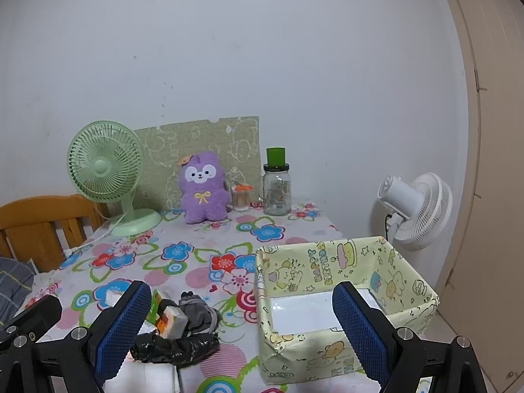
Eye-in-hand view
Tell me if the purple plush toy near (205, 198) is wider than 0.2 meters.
no
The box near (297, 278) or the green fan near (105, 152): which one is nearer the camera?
The nearer one is the box.
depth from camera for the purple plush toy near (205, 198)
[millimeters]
Estimated at 641 millimeters.
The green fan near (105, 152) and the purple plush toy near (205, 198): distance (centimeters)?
Looks like 29.6 centimeters.
